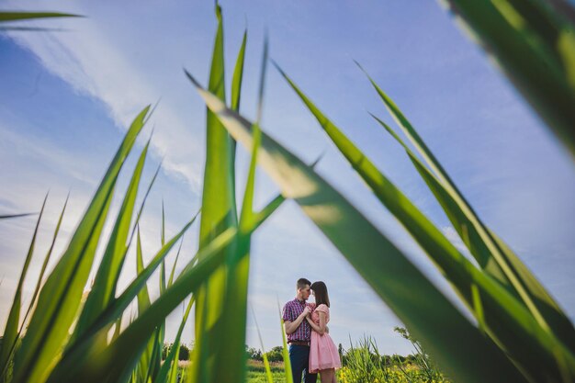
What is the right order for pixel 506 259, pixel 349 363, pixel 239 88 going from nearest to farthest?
pixel 506 259 → pixel 239 88 → pixel 349 363

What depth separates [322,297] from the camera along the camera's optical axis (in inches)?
170

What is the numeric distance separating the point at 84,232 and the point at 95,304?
0.08m

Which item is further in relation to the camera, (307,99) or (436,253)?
(307,99)

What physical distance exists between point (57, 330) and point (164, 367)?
0.23m

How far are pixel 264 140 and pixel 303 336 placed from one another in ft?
13.8

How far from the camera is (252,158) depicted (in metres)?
0.20

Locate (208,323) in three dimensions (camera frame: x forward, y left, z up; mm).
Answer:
(215, 50, -84)

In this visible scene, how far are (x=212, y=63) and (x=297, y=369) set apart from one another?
416 centimetres

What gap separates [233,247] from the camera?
0.21 metres

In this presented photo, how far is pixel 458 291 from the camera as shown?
211 millimetres

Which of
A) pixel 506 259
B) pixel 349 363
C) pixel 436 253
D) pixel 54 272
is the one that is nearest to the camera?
pixel 436 253

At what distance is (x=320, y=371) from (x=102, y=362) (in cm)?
426

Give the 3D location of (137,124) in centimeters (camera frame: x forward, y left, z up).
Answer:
(45, 20, 9)

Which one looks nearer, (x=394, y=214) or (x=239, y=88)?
(x=394, y=214)

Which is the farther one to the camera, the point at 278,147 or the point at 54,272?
the point at 54,272

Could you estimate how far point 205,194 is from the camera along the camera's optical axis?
25 cm

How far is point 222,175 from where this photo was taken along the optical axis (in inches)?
9.6

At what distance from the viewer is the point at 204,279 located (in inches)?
8.9

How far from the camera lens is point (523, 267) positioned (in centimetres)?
29

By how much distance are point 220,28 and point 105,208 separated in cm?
25

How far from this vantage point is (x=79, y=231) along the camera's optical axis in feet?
1.25

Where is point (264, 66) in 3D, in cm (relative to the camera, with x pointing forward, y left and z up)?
(24, 2, 9)
